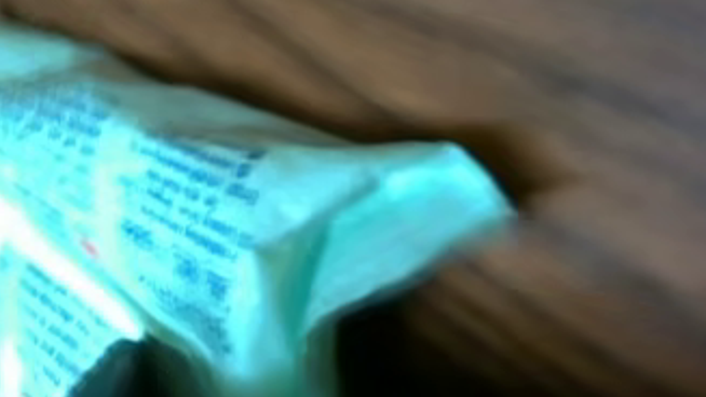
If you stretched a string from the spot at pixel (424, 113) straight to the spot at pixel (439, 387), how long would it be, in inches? 1.3 in.
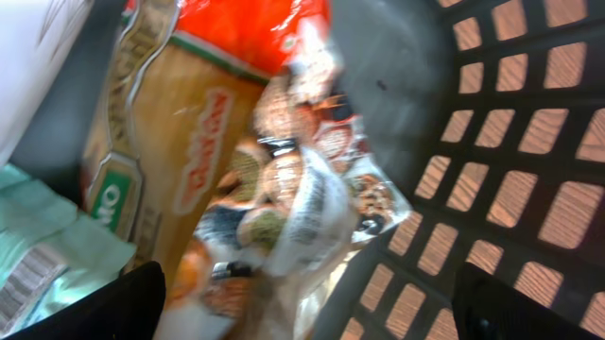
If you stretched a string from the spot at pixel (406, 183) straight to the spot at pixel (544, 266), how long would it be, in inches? 3.4 in.
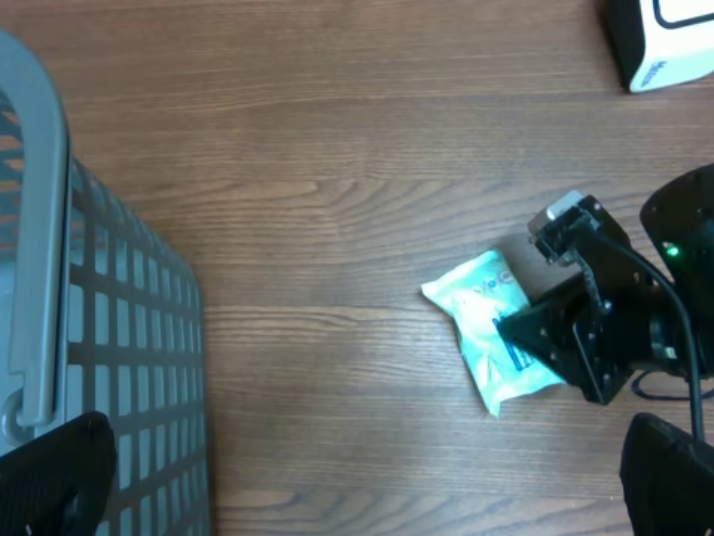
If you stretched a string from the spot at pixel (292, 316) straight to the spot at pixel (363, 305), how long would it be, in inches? 2.6 in.
